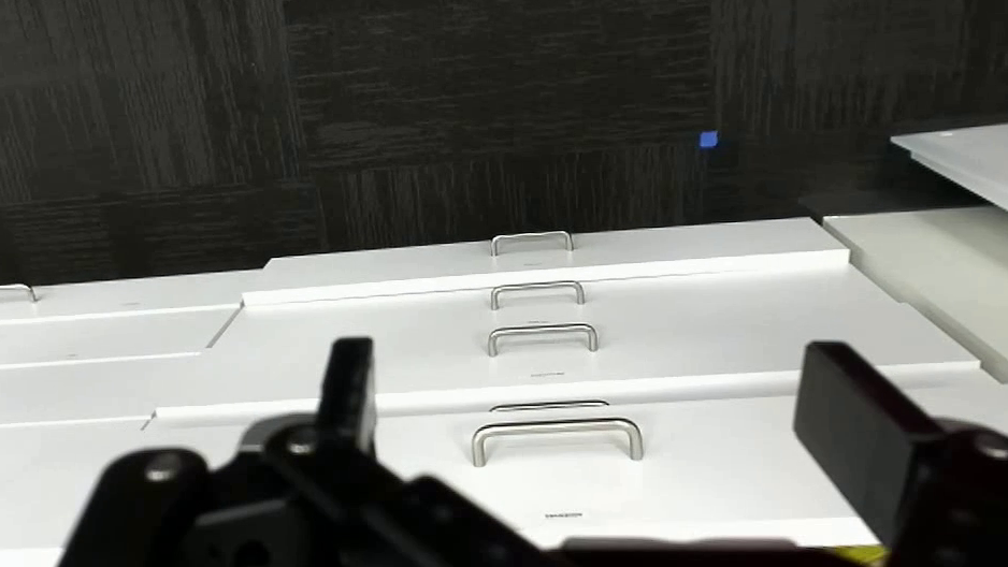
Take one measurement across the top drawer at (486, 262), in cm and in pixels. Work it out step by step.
Actual span ≈ 76.5 cm
Edges: (256, 278), (835, 240)
Span in the image = √((835 - 256)² + (278 - 240)²) = 580 px
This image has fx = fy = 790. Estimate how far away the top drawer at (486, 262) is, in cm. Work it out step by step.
Distance = focal length × actual span / span in the image = 790 × 76.5 / 580 = 104.2 cm
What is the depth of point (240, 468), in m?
0.12
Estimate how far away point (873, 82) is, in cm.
113.6
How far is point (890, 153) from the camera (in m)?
1.17
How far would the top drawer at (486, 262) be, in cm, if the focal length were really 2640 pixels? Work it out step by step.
Distance = focal length × actual span / span in the image = 2640 × 76.5 / 580 = 348.2 cm
